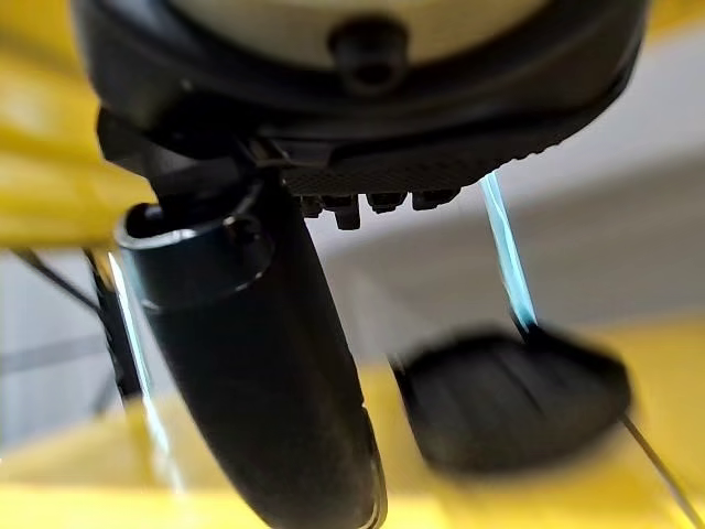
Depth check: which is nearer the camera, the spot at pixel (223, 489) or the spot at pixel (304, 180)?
Looks like the spot at pixel (304, 180).
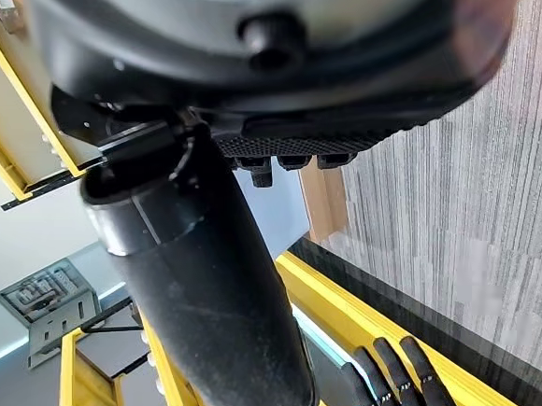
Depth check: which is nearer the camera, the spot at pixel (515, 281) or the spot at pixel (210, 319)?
Looks like the spot at pixel (210, 319).
